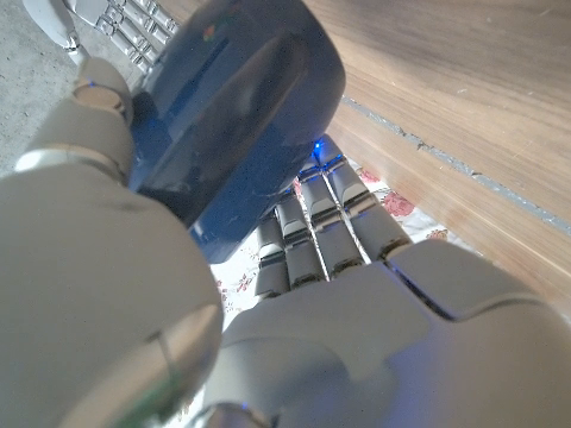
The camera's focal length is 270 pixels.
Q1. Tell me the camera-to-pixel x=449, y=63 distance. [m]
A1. It's roughly 0.165 m from the lens.

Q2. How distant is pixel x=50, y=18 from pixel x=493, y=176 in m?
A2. 0.538 m or so.

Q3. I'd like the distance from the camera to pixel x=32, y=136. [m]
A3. Estimated at 0.815 m.

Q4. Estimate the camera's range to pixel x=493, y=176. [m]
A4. Roughly 0.228 m from the viewpoint.

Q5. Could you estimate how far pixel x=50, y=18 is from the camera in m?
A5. The camera is 0.360 m from pixel x=50, y=18.

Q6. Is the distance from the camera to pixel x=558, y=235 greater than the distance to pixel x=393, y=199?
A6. No

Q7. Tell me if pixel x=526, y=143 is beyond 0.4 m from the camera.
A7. No

